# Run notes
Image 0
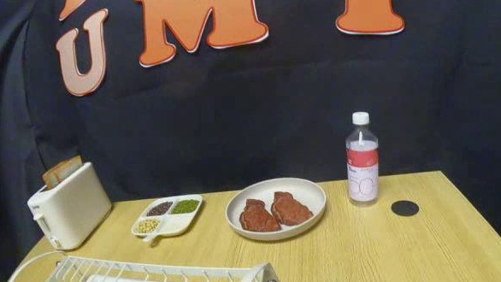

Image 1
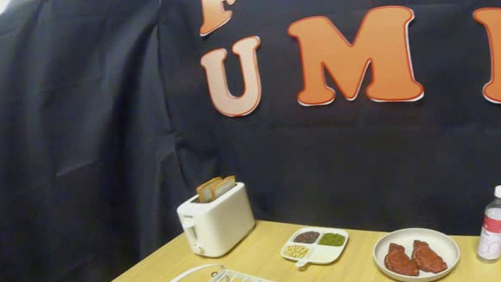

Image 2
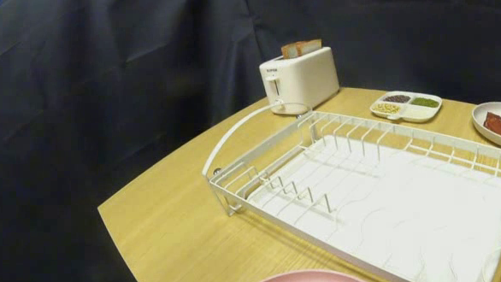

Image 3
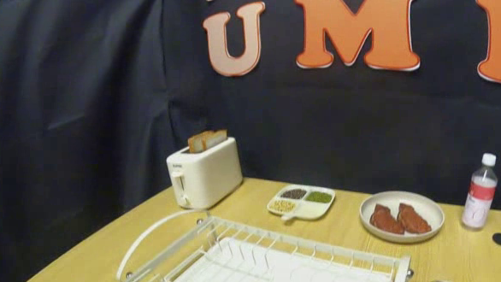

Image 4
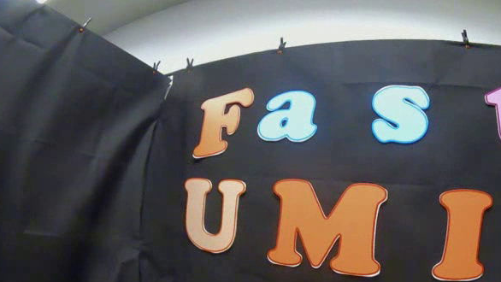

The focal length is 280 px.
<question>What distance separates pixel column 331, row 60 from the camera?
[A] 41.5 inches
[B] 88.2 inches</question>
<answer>A</answer>
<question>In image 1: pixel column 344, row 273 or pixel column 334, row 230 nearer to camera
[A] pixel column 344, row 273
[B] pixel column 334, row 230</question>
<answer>A</answer>
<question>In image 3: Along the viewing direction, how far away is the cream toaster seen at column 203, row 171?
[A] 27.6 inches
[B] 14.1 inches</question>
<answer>A</answer>
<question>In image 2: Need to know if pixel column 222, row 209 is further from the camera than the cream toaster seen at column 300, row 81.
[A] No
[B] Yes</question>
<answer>A</answer>
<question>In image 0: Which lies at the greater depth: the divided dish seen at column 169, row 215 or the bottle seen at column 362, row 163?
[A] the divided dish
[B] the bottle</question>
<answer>A</answer>
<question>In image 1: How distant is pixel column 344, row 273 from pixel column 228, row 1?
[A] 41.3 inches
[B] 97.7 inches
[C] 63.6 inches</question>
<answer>A</answer>
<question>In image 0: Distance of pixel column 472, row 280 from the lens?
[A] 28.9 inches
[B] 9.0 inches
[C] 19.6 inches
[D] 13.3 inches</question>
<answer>B</answer>
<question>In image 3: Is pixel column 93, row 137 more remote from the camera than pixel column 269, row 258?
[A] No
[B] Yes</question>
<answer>B</answer>
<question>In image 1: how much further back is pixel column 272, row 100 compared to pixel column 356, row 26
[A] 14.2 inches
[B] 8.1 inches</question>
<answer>B</answer>
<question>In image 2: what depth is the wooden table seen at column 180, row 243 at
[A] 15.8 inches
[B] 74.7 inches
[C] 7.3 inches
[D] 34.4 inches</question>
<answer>A</answer>
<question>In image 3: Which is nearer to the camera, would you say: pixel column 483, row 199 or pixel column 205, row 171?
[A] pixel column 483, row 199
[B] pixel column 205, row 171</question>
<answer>A</answer>
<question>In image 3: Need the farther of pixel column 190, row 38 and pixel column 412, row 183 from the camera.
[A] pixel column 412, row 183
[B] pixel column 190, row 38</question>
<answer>B</answer>
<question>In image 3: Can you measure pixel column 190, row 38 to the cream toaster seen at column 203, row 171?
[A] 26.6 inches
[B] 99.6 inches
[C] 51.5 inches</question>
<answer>A</answer>
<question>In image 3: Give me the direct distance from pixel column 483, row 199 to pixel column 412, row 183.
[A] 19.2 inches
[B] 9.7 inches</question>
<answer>B</answer>
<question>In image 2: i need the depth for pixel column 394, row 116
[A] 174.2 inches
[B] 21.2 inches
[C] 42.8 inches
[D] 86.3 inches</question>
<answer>B</answer>
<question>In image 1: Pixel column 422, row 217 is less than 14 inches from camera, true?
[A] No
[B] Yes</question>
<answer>A</answer>
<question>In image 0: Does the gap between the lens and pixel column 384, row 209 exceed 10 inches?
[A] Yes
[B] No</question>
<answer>A</answer>
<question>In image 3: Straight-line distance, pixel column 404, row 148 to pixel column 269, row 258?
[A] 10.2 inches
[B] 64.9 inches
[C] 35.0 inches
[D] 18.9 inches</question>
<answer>D</answer>
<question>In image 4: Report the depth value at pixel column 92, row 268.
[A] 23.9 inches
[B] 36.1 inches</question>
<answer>B</answer>
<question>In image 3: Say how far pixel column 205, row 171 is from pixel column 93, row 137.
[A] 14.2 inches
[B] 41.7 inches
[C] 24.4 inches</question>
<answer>C</answer>
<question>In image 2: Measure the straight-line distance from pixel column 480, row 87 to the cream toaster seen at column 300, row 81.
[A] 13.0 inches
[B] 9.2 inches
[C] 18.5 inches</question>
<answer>C</answer>
